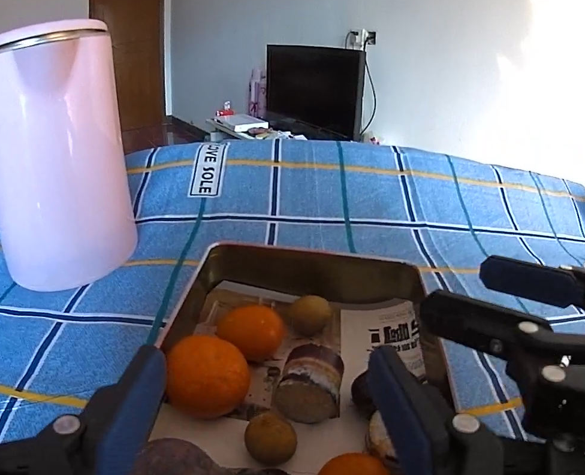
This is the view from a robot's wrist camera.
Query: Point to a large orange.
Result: [207, 375]
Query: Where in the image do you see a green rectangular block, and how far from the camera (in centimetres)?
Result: I can't answer that: there isn't a green rectangular block in the photo.
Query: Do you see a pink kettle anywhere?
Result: Yes.
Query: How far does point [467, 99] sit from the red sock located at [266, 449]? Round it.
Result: This photo doesn't show any red sock.
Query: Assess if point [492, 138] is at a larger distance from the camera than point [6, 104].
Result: Yes.
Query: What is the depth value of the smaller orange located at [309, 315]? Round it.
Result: 23 cm.
